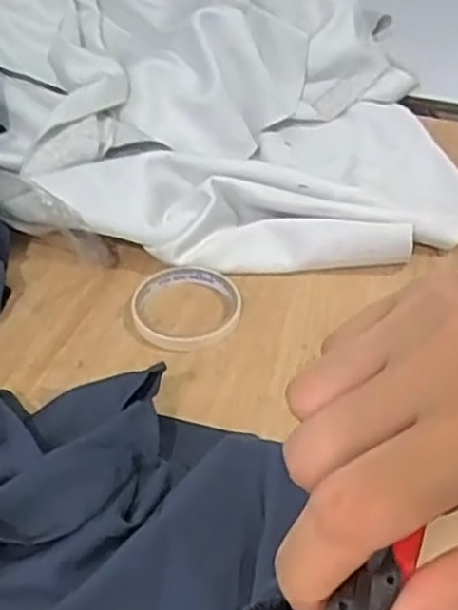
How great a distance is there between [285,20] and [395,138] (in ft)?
0.682

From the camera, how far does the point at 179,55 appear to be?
2.488ft

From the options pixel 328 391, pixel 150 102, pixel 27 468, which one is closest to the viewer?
pixel 328 391

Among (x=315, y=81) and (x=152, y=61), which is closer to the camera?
(x=152, y=61)

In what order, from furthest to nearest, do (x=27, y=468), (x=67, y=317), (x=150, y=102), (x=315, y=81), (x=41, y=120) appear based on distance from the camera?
(x=315, y=81), (x=150, y=102), (x=41, y=120), (x=67, y=317), (x=27, y=468)

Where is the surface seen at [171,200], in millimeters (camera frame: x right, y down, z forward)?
(-51, -92, 645)

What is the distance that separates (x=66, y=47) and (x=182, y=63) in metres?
0.122

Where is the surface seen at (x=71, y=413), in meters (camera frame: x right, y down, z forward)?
(-0.104, 0.072, 0.474)

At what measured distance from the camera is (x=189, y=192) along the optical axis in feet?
2.112

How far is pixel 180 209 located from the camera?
646mm

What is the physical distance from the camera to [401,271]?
634mm

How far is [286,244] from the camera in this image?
25.04 inches

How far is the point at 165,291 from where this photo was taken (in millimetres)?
605

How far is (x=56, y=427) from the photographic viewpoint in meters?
0.470

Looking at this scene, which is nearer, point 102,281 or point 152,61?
point 102,281

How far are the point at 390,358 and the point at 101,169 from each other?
1.622 ft

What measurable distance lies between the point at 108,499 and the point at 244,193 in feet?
1.022

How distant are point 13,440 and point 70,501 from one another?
0.058 metres

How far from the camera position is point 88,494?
0.440 m

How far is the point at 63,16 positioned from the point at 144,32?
0.092m

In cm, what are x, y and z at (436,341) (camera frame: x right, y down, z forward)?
(5.1, 0.9, 17.9)

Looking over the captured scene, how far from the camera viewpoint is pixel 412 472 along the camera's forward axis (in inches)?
6.34

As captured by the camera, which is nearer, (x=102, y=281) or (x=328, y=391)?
(x=328, y=391)
